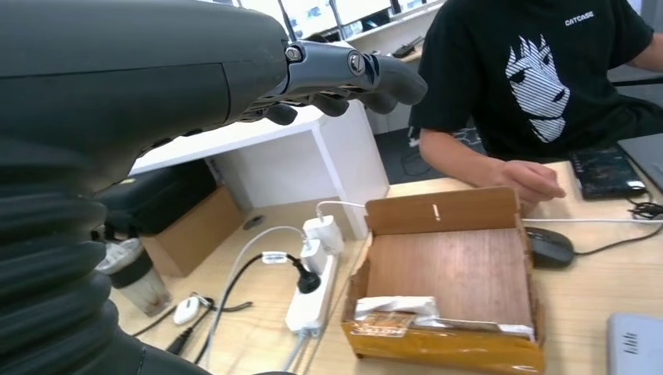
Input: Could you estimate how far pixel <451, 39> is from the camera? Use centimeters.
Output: roughly 70.2cm
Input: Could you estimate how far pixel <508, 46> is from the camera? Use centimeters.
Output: roughly 69.2cm
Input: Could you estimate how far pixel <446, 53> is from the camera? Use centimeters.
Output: roughly 70.8cm
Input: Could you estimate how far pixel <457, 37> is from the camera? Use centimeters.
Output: roughly 69.9cm
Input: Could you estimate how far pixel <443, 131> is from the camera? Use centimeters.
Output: roughly 74.1cm
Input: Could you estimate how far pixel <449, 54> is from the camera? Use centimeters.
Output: roughly 70.8cm
